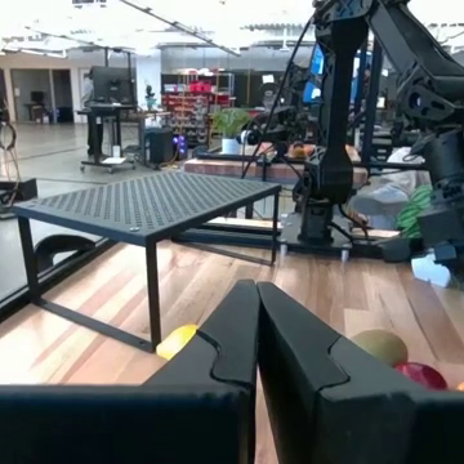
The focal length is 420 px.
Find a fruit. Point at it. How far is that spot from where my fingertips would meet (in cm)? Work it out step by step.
Where the fingertips would meet: at (258, 308), depth ≈ 11.0 cm
Fruit: at (380, 343), depth ≈ 39.9 cm
Ahead = object depth − fingertip depth = 39.9 − 11.0 = 28.9 cm
Right of the fingertips ≈ 14.5 cm
Down from the fingertips ≈ 8.4 cm
Total distance = √(ahead² + right² + down²) = √(28.9² + 14.5² + 8.4²) = 33.4 cm
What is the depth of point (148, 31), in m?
4.469
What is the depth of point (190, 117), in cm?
459.7
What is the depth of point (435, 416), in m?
0.035
